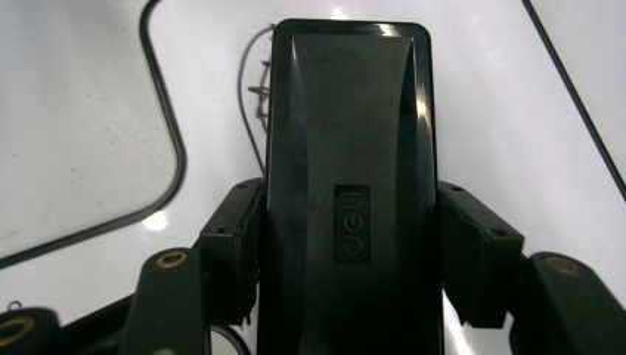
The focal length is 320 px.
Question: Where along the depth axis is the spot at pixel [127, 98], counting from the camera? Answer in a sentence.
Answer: In camera coordinates, the spot at pixel [127, 98] has a depth of 122 mm.

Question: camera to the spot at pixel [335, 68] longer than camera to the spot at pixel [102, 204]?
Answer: No

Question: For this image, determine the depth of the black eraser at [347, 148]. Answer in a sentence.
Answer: From the lens, the black eraser at [347, 148] is about 79 mm away.

